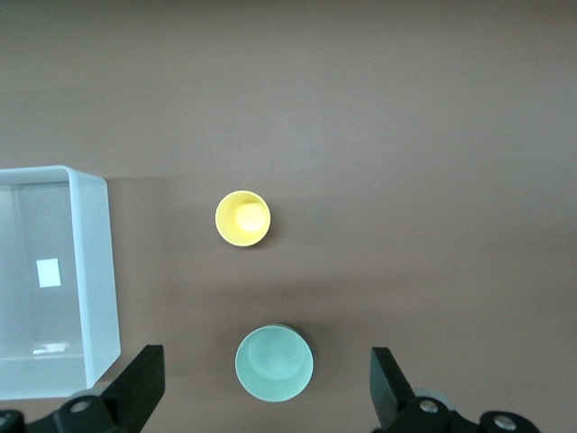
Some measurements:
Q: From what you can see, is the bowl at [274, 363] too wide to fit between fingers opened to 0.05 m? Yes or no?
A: Yes
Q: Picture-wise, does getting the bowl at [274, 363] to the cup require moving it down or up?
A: Up
